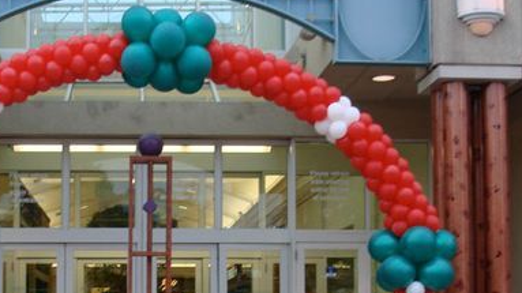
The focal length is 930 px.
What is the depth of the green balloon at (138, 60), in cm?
763.3
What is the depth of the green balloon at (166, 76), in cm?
773.4
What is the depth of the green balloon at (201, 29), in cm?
771.9
